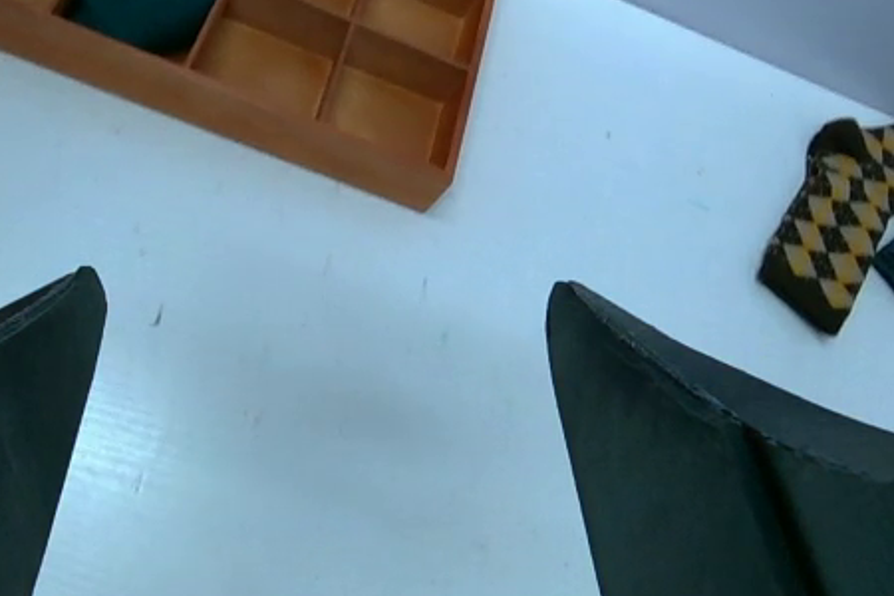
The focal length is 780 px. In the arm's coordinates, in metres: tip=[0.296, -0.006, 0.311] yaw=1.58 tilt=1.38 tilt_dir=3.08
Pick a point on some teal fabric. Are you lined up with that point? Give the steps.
Teal fabric: pixel (151, 2)
Spot straight below the gripper: (163, 489)
Offset right in the picture ≈ -0.046 m
Offset up in the picture ≈ 0.270 m
Picture right, in the arm's axes = (cos(yaw), sin(yaw)) = (cos(1.58), sin(1.58)) = (-0.009, 1.000)
Picture up, in the arm's axes = (-sin(yaw), cos(yaw)) = (-1.000, -0.009)
Move = offset right × picture right + offset up × picture up = -0.046 × (-0.009, 1.000) + 0.270 × (-1.000, -0.009) = (-0.270, -0.048) m
Target = tip + move = (0.296, -0.006) + (-0.270, -0.048) = (0.026, -0.054) m
Distance to move = √((-0.270)² + (-0.048)²) = 0.274 m
Lined up (within 0.02 m)? 0.274 ≥ 0.02, so no
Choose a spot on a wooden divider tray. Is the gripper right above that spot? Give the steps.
Wooden divider tray: pixel (332, 58)
Spot straight below the gripper: (163, 489)
Offset right in the picture ≈ 0.079 m
Offset up in the picture ≈ 0.285 m
Picture right, in the arm's axes = (cos(yaw), sin(yaw)) = (cos(1.58), sin(1.58)) = (-0.009, 1.000)
Picture up, in the arm's axes = (-sin(yaw), cos(yaw)) = (-1.000, -0.009)
Move = offset right × picture right + offset up × picture up = 0.079 × (-0.009, 1.000) + 0.285 × (-1.000, -0.009) = (-0.286, 0.076) m
Target = tip + move = (0.296, -0.006) + (-0.286, 0.076) = (0.010, 0.070) m
Distance to move = √((-0.286)² + 0.076²) = 0.296 m
Lined up (within 0.02 m)? 0.296 ≥ 0.02, so no
